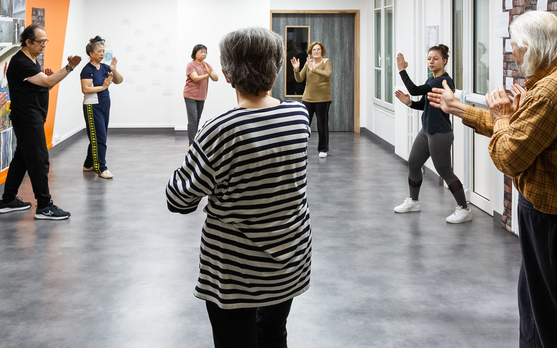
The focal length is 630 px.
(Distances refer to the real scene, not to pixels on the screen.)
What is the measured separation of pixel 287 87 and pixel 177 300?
314 inches

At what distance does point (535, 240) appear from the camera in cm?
211

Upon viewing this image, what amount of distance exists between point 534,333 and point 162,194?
14.5 feet

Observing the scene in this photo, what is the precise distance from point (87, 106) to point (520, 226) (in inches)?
217

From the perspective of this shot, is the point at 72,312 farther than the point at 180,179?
Yes

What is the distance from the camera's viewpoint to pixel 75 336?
296 cm

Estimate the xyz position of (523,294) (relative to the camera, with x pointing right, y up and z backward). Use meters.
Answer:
(0.91, -0.45, -2.32)

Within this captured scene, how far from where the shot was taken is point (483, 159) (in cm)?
546

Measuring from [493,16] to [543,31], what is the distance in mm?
3236

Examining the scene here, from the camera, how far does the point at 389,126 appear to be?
30.3 feet

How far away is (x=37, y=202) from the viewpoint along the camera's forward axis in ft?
16.9

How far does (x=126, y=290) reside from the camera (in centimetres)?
356

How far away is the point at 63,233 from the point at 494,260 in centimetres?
311

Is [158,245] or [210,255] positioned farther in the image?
[158,245]

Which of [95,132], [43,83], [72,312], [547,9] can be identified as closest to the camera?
[72,312]

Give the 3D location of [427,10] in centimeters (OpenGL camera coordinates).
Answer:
(169, 186, -713)

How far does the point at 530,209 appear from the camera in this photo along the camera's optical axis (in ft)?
6.95

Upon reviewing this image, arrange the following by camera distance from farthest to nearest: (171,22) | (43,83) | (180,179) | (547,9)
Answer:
(171,22)
(43,83)
(547,9)
(180,179)

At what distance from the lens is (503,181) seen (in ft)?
15.8

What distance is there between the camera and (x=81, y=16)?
10461mm

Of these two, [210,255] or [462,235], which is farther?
[462,235]

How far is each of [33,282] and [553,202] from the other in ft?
9.61

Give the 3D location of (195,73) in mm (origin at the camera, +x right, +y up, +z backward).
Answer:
(-1138, 1379, -8562)
